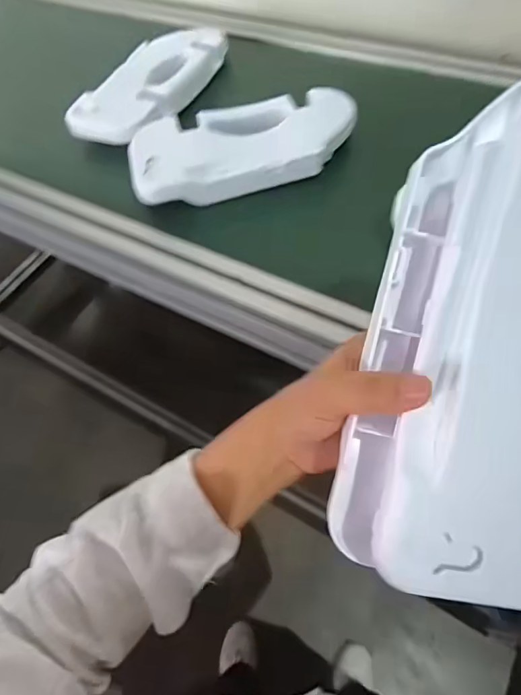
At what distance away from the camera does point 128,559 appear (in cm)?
27.5

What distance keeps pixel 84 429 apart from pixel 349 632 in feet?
3.495

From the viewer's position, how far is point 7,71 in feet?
4.638

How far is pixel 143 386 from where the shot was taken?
6.683 ft

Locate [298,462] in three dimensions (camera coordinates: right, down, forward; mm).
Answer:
(23, 68, 275)

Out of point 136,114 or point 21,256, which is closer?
point 136,114

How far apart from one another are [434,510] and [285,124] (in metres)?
0.464

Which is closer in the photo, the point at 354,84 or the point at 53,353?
the point at 354,84

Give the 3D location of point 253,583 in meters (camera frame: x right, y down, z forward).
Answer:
(-0.020, 0.658, 1.289)

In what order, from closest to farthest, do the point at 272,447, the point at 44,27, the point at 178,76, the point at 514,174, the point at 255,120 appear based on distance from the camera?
the point at 514,174
the point at 272,447
the point at 255,120
the point at 178,76
the point at 44,27

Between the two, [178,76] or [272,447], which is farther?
[178,76]

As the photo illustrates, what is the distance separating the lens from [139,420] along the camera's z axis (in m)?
1.686

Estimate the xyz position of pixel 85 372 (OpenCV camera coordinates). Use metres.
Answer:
(-0.603, 0.085, 1.588)

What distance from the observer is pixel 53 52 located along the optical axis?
4.791ft

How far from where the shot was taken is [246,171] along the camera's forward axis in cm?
50.8

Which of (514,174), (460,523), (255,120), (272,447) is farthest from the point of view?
(255,120)

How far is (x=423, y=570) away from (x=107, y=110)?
24.49 inches

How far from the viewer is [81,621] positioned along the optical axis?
0.272 meters

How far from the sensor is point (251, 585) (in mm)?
1286

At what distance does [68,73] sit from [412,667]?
2054 millimetres

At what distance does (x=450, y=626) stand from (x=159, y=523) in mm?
1325

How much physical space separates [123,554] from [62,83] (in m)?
1.676

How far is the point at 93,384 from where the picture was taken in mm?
1612
